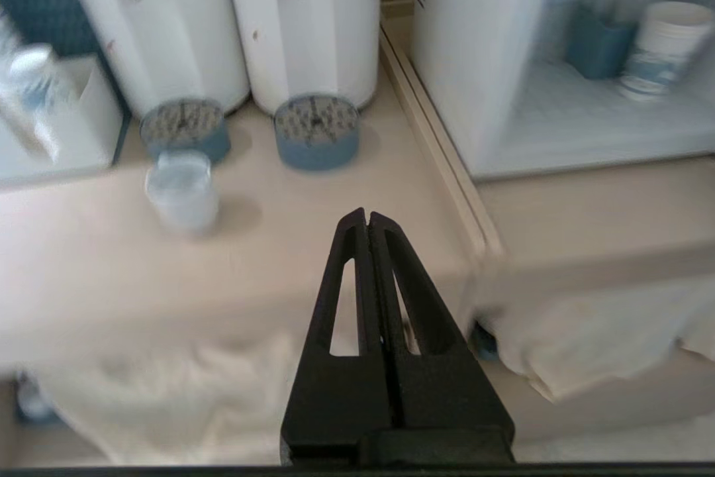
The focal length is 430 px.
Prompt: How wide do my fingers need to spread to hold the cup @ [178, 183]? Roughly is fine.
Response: Approximately 7 centimeters

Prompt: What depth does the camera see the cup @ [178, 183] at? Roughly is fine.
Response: Approximately 51 centimeters

